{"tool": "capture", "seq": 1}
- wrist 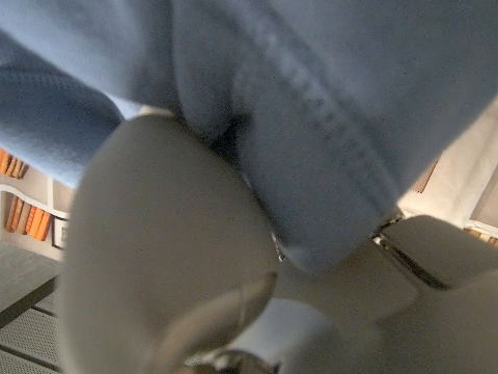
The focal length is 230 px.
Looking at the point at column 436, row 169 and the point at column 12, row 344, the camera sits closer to the point at column 436, row 169.
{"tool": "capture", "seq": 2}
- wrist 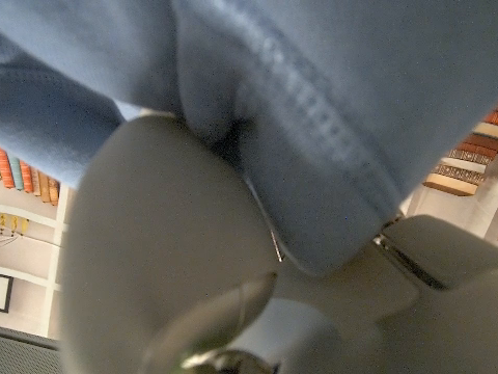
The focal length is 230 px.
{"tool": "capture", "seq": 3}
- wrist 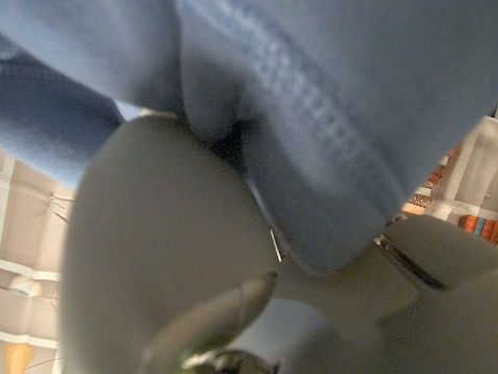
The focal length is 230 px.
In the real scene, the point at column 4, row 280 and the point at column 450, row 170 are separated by 98 centimetres, point to point.
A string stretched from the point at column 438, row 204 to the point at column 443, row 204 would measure 1 centimetre.
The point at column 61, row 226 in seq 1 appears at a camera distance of 63 centimetres.
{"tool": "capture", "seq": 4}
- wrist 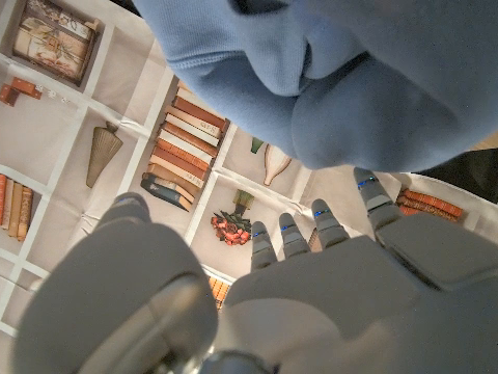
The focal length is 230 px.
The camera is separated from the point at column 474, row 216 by 52 centimetres.
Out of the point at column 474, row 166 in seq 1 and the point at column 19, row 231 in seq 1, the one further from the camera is the point at column 19, row 231 in seq 1.
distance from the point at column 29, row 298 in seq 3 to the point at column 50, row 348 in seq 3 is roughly 11 centimetres
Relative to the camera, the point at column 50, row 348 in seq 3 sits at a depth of 49 centimetres.
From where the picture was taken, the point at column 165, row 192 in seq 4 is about 51 centimetres away.
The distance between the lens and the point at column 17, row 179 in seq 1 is 64 centimetres.
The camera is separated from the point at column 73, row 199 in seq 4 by 52 centimetres.
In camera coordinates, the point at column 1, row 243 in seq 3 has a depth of 47 centimetres.
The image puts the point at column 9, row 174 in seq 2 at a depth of 52 centimetres.
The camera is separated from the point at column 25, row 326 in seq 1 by 114 centimetres.
